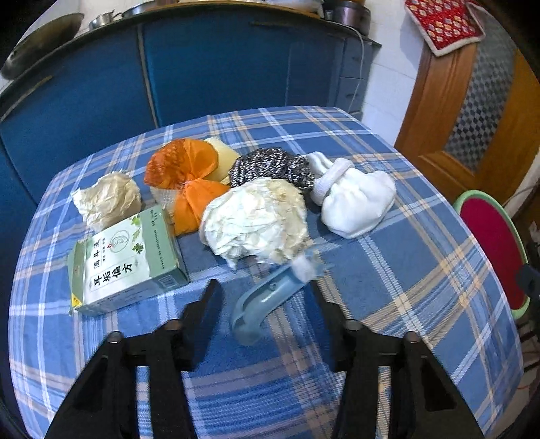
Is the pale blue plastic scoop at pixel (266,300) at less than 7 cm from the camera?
No
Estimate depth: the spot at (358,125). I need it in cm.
29.0 cm
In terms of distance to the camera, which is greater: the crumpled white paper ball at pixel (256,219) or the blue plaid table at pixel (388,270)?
The blue plaid table
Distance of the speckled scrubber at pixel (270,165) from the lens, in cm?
14.2 cm
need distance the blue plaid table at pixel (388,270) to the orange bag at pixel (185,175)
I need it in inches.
6.5 in
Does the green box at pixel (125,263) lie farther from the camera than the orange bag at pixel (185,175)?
No
